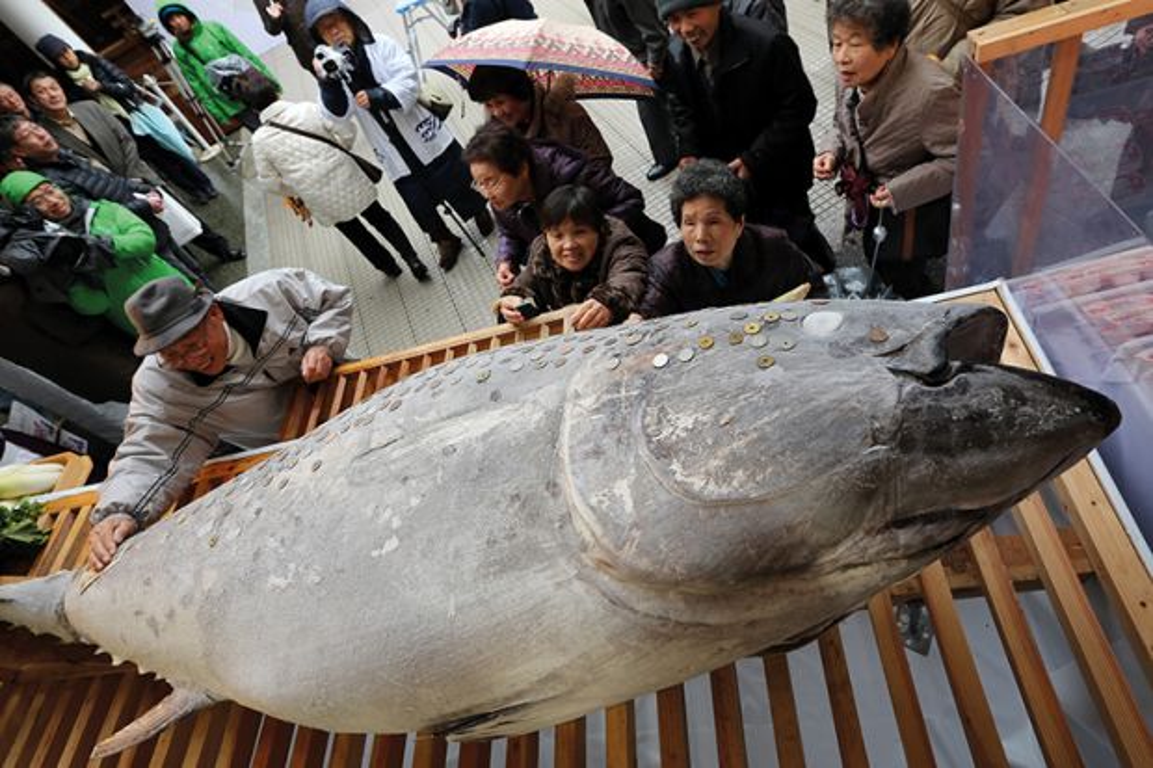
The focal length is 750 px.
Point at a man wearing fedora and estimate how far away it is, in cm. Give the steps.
Location: (211, 382)
Edges: (88, 542), (307, 274)
Size in the image = √((307 - 88)² + (542 - 274)²) = 346 px
True size ≈ 107.3 cm
Distance = focal length × true size / size in the image = 750 × 107.3 / 346 = 232.6 cm
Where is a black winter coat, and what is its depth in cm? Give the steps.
Location: (748, 110)
Edges: (722, 12), (806, 209)
Size in the image = √((806 - 722)² + (209 - 12)²) = 214 px
True size ≈ 75.2 cm
Distance = focal length × true size / size in the image = 750 × 75.2 / 214 = 263.6 cm
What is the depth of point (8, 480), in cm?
267.0
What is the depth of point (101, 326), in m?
3.47
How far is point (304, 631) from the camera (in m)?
1.50
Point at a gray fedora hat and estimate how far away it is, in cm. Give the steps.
Location: (166, 313)
Edges: (132, 348), (205, 289)
Size in the image = √((205 - 132)² + (348 - 289)²) = 94 px
True size ≈ 25.7 cm
Distance = focal length × true size / size in the image = 750 × 25.7 / 94 = 205.1 cm
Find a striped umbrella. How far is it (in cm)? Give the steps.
Location: (549, 56)
Edges: (436, 52), (648, 71)
Size in the image = √((648 - 436)² + (71 - 52)²) = 213 px
True size ≈ 76.1 cm
Distance = focal length × true size / size in the image = 750 × 76.1 / 213 = 268.0 cm
